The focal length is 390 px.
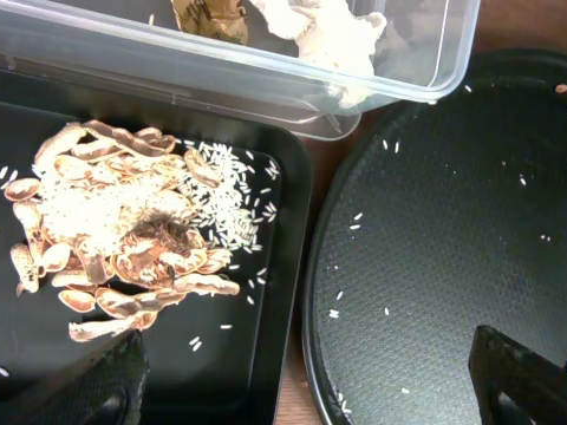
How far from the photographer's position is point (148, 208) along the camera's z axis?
0.232 meters

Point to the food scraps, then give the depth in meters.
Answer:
[122, 247], 0.224 meters

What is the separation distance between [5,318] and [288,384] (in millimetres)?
173

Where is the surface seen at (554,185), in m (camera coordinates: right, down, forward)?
(0.222, -0.022, 0.297)

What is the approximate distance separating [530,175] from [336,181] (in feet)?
0.549

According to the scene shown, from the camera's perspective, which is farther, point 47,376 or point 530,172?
point 530,172

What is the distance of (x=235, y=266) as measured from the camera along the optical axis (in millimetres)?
249

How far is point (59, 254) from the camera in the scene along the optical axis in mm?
223

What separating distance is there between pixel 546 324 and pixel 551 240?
0.228 feet

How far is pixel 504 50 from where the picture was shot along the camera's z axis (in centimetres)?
26.7

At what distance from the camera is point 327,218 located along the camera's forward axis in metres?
0.252

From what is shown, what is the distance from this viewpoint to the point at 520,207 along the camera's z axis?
0.291 metres

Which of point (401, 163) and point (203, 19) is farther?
point (401, 163)

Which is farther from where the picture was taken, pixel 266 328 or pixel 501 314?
pixel 501 314

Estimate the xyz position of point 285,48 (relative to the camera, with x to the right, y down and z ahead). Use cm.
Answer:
(0.2, -10.6, 24.9)

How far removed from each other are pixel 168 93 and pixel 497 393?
0.230m

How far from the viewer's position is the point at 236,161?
0.247 meters

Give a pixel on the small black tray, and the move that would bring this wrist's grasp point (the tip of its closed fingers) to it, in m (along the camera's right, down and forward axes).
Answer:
[275,319], offset (-0.011, 0.034, 0.152)

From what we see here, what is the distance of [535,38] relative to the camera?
29.4 centimetres
